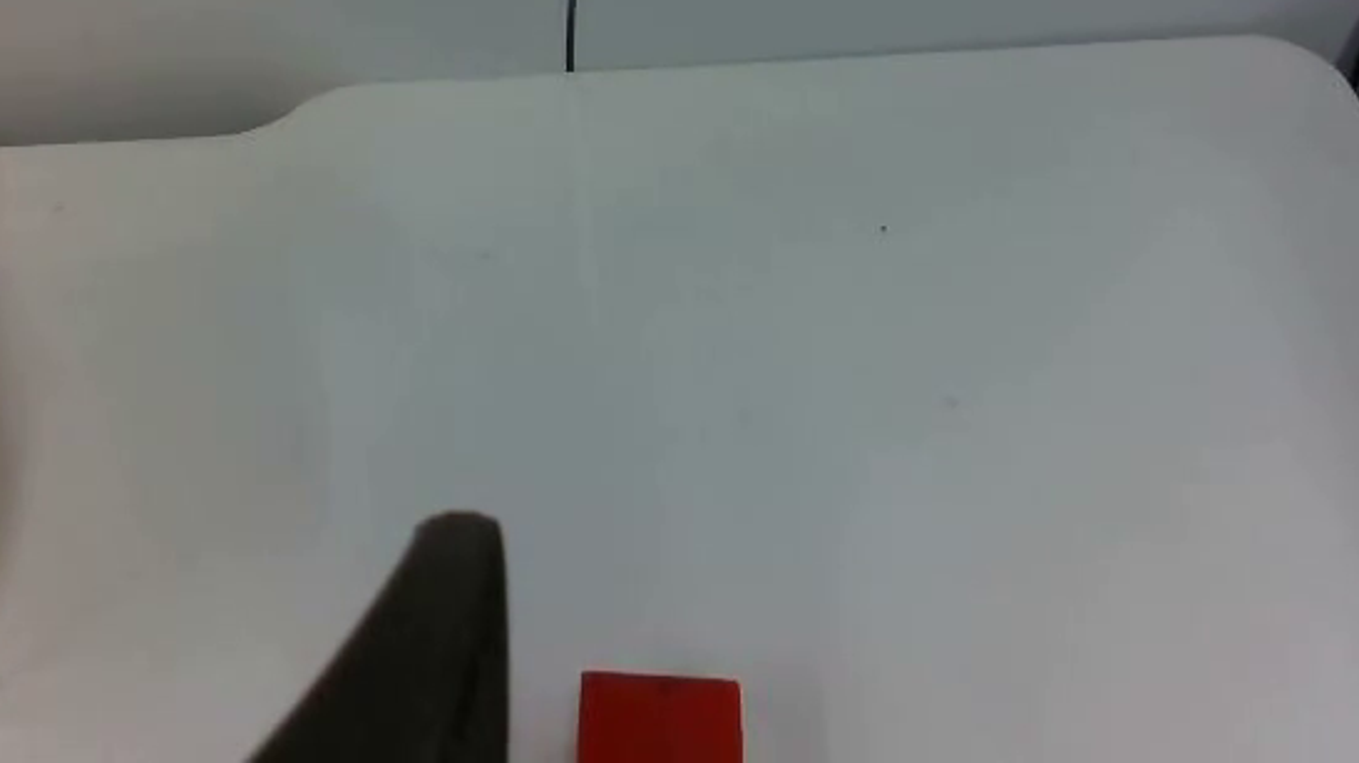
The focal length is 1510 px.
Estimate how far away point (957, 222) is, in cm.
66.2
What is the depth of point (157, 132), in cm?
71.2
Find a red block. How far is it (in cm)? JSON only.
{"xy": [662, 724], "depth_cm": 45.4}
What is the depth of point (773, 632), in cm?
52.5
